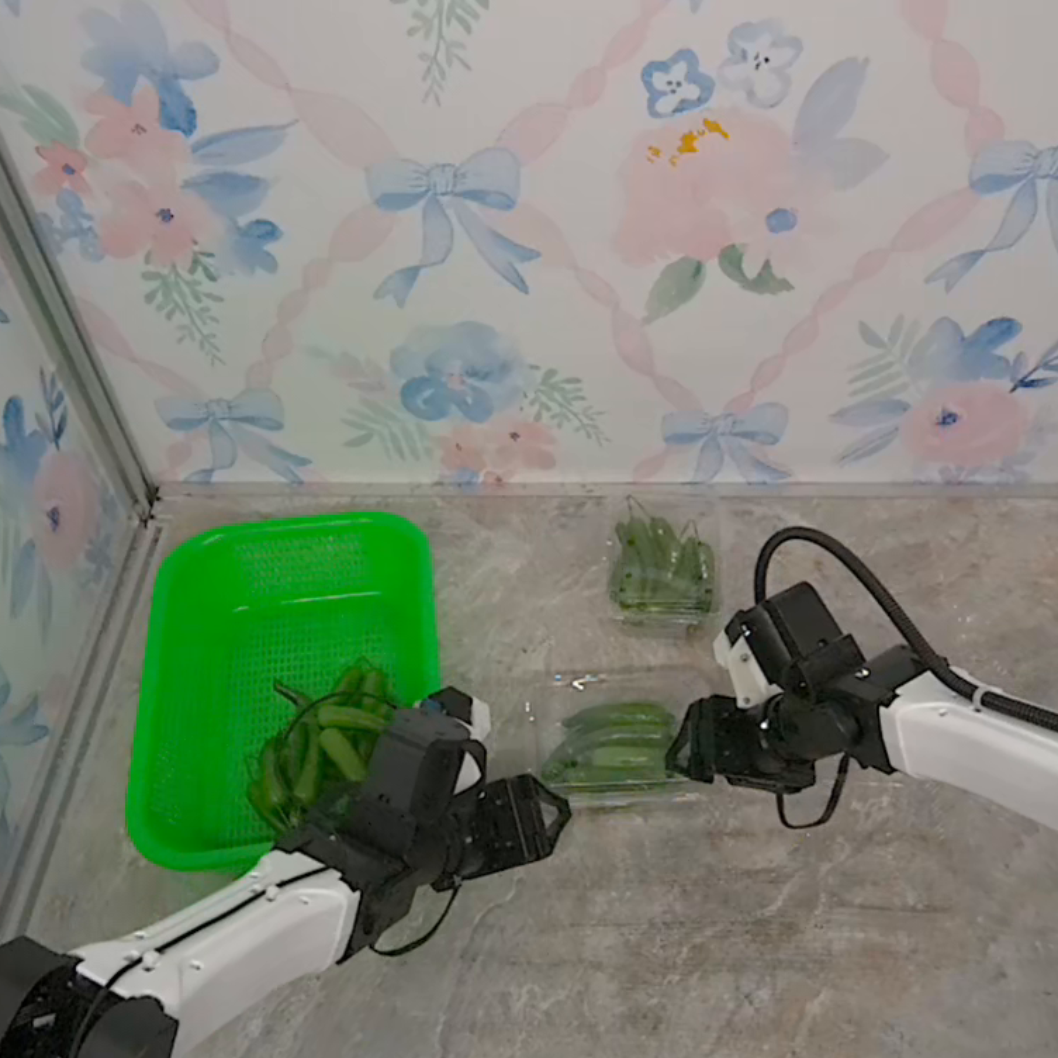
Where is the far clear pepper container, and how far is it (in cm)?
(664, 577), 111.2 cm
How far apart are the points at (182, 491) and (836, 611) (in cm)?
77.4
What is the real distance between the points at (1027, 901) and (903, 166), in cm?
67.3
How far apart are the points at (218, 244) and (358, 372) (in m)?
0.190
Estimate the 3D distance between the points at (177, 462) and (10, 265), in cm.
30.0
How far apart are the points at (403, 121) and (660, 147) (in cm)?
23.2
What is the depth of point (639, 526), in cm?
114.4
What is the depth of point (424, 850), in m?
0.691
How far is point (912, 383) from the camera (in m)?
1.159
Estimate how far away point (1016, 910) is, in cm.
91.9
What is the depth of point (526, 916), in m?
0.913
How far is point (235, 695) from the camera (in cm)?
105.0
